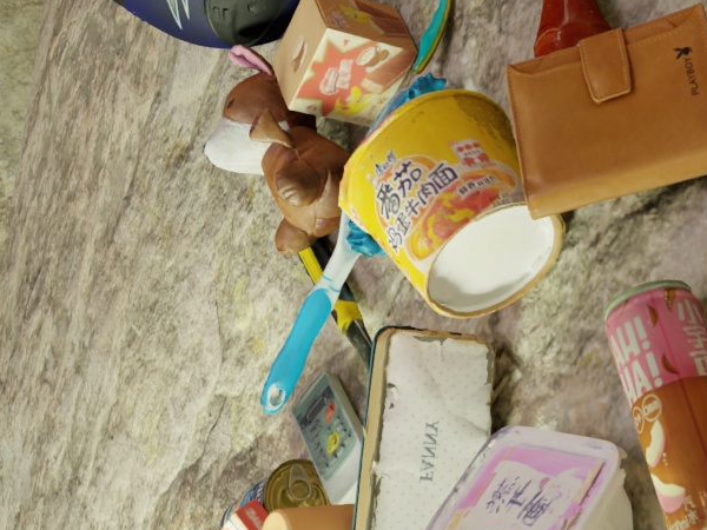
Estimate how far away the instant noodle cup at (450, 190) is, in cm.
76.3
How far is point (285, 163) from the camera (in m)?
0.965
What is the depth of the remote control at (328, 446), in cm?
96.3
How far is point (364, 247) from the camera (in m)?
0.888
